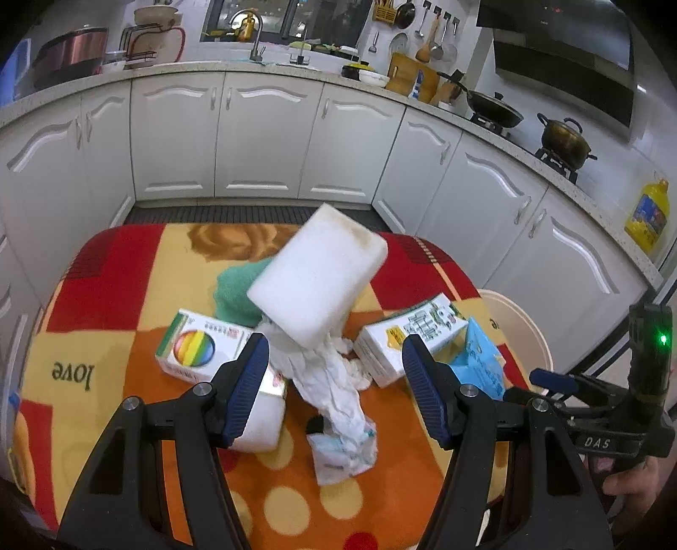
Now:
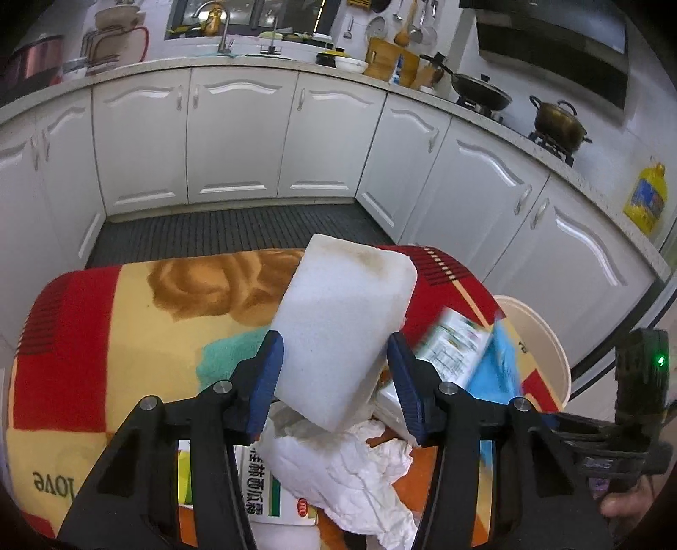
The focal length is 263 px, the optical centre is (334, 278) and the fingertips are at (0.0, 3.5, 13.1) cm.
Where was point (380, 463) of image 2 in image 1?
[345, 370]
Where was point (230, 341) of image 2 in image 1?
[241, 269]
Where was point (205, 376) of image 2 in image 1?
[219, 300]
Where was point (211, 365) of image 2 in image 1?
[224, 291]
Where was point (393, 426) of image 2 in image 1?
[362, 357]
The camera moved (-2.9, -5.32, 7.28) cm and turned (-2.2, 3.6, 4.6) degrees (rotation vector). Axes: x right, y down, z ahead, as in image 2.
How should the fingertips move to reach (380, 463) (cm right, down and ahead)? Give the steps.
Match in image 1: (345, 370)
Lens distortion: too large to triangulate
Depth: about 13.0 cm
Right of the camera: about 2.8 cm
Down from the camera: about 11.3 cm
Offset = (right, down, depth) - fingertips = (2.8, 11.3, 13.0) - (0.0, 3.5, 13.1) = (2.8, 7.8, -0.1) cm
Between the fingers? no
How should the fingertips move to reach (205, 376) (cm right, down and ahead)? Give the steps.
Match in image 1: (219, 300)
Lens distortion: too large to triangulate
Depth: about 15.2 cm
Right of the camera: about -8.7 cm
Down from the camera: about 6.6 cm
Offset = (right, down, depth) - fingertips = (-8.7, 6.6, 15.2) - (0.0, 3.5, 13.1) = (-8.7, 3.1, 2.1) cm
Between the fingers? no
